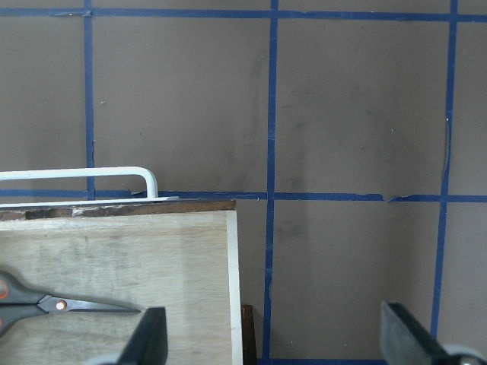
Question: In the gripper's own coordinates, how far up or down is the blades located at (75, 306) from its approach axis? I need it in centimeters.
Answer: 8.8 down

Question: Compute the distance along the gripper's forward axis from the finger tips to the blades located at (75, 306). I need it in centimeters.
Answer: 18.8

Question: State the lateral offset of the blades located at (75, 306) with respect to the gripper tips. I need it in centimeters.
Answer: 18.6 to the left

